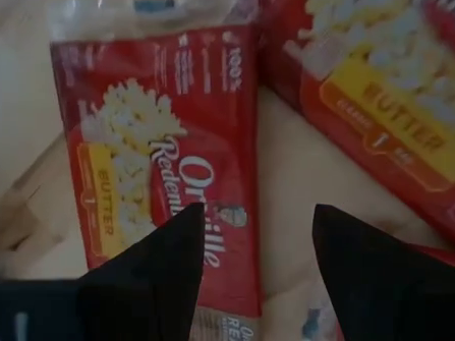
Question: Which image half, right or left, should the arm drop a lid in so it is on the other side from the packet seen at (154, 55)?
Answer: Right

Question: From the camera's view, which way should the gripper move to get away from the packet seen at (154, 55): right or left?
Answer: Right

